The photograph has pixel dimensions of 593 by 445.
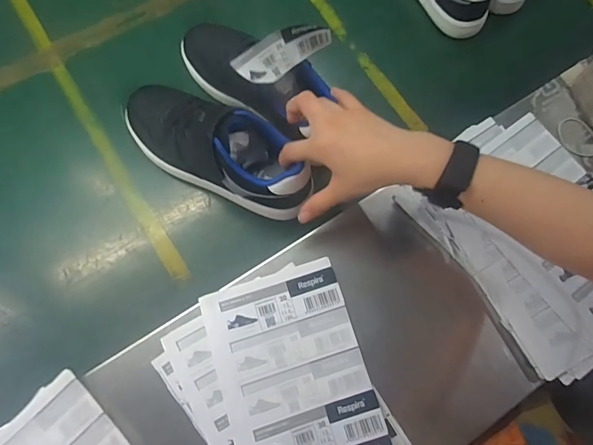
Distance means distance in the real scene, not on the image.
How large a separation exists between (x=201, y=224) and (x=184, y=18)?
27.5cm

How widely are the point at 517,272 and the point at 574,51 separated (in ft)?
1.396

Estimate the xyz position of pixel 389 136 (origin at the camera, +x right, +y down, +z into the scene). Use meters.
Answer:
(0.085, -0.078, 0.401)

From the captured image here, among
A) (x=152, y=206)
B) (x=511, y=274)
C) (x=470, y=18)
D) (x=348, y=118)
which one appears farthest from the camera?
(x=470, y=18)

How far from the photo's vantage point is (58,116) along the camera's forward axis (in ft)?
1.828

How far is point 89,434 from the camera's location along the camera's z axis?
1.385ft

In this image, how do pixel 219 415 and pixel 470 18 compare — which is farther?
pixel 470 18

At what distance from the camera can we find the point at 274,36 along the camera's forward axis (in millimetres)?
465

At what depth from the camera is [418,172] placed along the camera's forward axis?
1.262 ft

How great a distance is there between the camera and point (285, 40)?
47.1 cm

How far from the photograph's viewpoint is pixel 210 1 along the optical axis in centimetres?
58.9

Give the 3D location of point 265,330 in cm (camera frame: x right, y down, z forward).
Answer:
(-3.1, 11.1, 45.8)

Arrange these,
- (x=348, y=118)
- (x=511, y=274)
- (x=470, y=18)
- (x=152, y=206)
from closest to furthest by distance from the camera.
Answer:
(x=348, y=118), (x=511, y=274), (x=152, y=206), (x=470, y=18)

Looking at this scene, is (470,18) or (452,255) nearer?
(452,255)

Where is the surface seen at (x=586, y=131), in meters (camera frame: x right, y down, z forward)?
(0.360, -0.113, 0.535)

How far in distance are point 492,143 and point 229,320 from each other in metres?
0.362

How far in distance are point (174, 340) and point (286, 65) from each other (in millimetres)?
312

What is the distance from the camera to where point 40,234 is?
0.515m

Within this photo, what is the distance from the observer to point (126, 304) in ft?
1.644

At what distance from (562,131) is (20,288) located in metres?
0.663

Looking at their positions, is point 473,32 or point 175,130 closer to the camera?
point 175,130

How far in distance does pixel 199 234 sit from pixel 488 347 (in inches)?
13.45

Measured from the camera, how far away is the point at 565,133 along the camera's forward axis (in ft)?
1.763
